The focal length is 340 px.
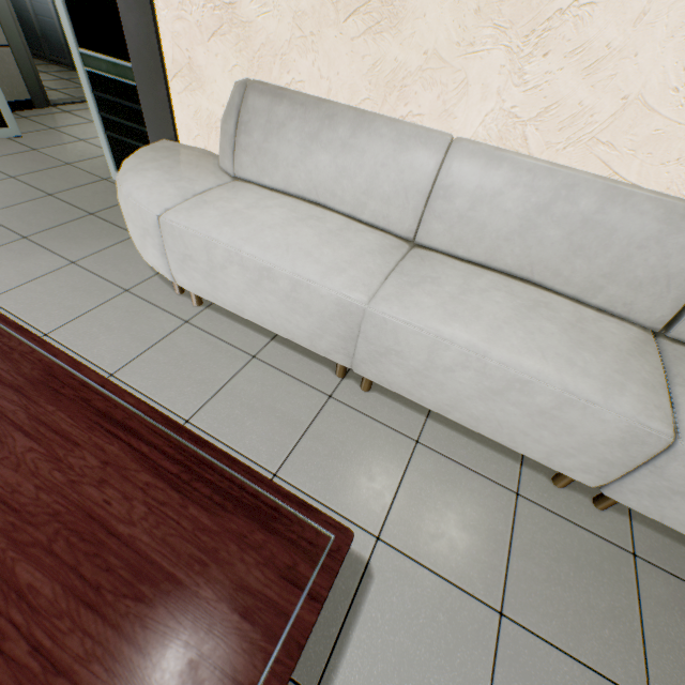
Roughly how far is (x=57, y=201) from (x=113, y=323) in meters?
1.71

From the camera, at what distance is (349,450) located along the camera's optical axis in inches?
64.2

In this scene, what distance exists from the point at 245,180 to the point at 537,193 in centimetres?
165

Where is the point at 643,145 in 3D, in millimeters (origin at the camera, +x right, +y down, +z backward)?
(1266, -830, -1439)

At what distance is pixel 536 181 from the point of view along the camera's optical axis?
1.53 metres

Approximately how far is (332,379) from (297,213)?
928 millimetres

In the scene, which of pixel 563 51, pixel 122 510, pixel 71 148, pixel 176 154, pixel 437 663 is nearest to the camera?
pixel 122 510

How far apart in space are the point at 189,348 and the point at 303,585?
1.48 m

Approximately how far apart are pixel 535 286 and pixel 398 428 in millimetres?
986

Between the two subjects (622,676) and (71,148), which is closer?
(622,676)

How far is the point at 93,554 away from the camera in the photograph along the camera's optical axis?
30.8 inches

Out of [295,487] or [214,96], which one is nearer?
[295,487]

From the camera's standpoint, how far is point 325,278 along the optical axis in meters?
1.55

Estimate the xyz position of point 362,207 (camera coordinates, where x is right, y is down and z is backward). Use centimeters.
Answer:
(11, -74, -186)

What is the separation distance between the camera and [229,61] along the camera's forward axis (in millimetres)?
2039

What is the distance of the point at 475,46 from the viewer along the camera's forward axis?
1502 millimetres

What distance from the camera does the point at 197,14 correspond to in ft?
6.45

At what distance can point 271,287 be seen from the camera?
166 cm

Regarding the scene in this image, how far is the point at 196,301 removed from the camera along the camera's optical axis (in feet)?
7.04

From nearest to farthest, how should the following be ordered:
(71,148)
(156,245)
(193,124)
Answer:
(156,245) → (193,124) → (71,148)

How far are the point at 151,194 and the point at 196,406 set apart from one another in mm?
1177

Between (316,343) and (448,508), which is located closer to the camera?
(448,508)

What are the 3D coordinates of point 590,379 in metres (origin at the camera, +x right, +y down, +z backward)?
(0.94, 0.14, -1.30)
